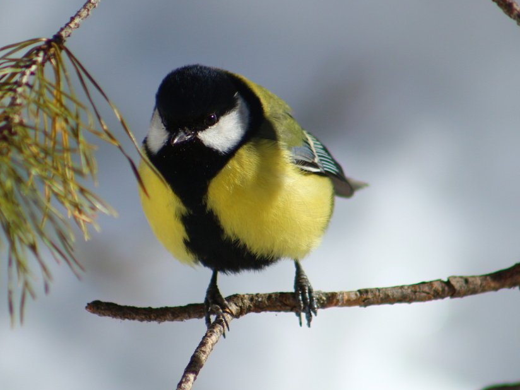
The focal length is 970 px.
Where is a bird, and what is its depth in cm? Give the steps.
Pixel: (235, 180)
Endpoints: (172, 72), (314, 314)
Size in the image = sqrt((314 - 172)**2 + (314 - 72)**2) = 281 px
Actual size ~ 9.2 cm
Depth = focal length * actual size / size in the image = 970 * 9.2 / 281 = 31.8 cm
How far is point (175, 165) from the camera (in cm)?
31.5
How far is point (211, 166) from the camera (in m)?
0.31
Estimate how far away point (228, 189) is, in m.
0.31
